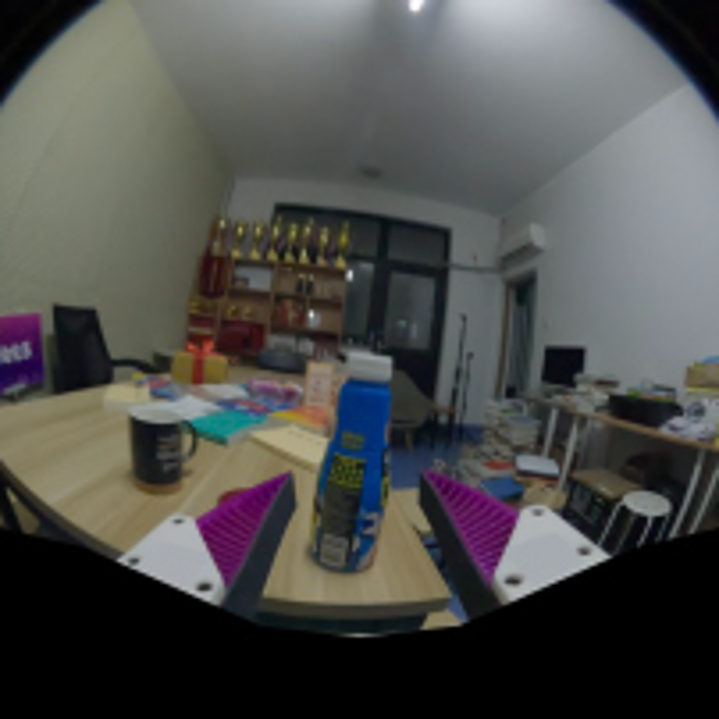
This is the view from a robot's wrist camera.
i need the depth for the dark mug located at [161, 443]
0.30 m
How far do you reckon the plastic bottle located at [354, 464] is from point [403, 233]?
4.25 m
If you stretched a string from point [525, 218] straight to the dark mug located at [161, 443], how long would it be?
4.35 m
